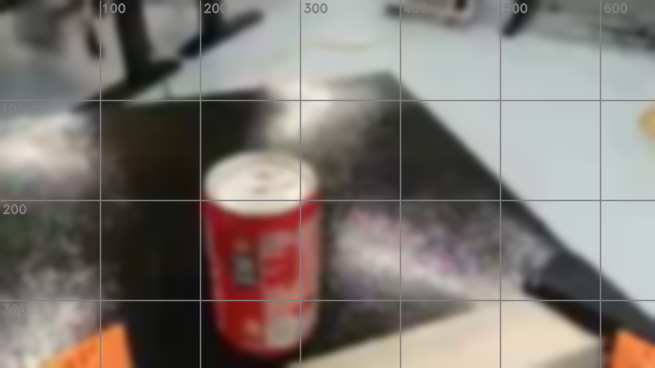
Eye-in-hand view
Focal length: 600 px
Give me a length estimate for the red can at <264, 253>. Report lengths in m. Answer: That's around 0.113 meters.
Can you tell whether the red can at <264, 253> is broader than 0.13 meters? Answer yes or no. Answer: no
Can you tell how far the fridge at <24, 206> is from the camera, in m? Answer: 0.435 meters or so.
